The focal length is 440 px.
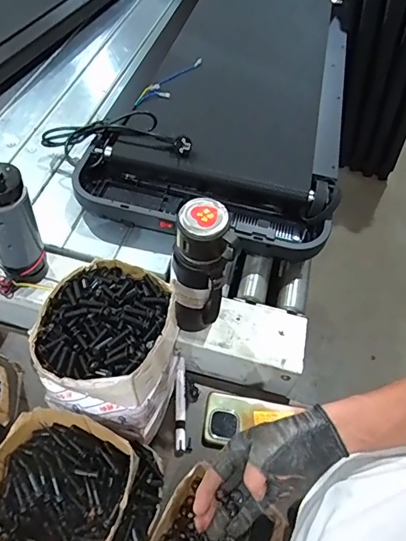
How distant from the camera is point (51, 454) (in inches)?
20.91

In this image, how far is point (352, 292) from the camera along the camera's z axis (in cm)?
166.5

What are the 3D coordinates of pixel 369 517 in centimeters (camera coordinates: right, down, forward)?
(13.8, 20.5, 38.4)

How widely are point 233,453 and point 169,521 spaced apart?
0.645 ft

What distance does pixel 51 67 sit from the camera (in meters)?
1.103

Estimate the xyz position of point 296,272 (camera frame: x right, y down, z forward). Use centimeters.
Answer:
(16.7, 0.3, 80.3)

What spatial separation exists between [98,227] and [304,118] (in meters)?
0.656

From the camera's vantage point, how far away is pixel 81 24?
3.890 ft

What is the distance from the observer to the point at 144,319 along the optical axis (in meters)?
0.499

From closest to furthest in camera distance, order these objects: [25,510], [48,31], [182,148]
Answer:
[25,510] < [182,148] < [48,31]

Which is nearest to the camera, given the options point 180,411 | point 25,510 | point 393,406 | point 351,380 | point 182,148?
point 393,406

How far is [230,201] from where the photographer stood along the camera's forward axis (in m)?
0.850

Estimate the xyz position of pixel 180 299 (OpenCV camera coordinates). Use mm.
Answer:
(-33, 42, 639)

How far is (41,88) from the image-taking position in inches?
42.00

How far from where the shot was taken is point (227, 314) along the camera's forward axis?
737mm

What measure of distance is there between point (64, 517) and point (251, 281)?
449 millimetres

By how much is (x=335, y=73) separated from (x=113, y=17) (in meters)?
0.679

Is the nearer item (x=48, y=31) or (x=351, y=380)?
(x=48, y=31)

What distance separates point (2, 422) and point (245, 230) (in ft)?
1.538

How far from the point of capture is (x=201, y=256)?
0.564m

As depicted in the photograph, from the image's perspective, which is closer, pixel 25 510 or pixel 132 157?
pixel 25 510

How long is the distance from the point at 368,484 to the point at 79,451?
0.320 meters

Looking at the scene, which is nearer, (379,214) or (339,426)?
(339,426)
